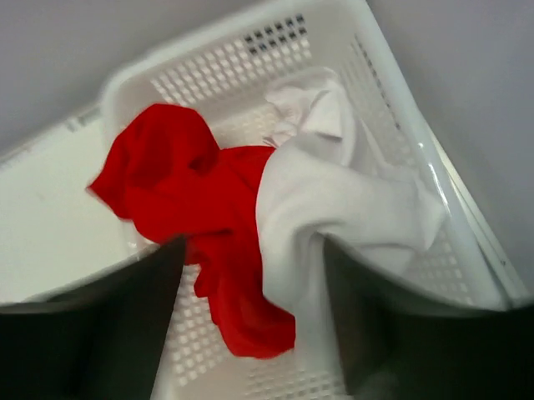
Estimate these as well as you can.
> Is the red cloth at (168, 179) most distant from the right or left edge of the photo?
right
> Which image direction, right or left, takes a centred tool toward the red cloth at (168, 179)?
left
